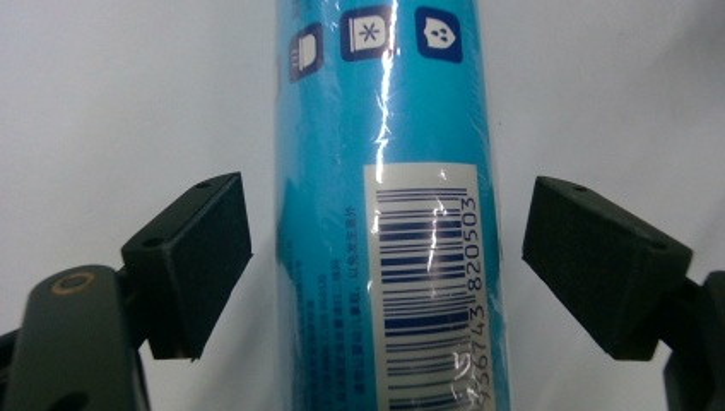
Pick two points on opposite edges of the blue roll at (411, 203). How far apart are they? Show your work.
Physical size ≈ 4.8 cm
Endpoints: (277, 210), (492, 200)
Size in the image = √((492 − 277)² + (210 − 200)²) = 215 px
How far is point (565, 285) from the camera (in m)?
0.090
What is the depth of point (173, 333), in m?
0.073
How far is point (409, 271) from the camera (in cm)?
7.1
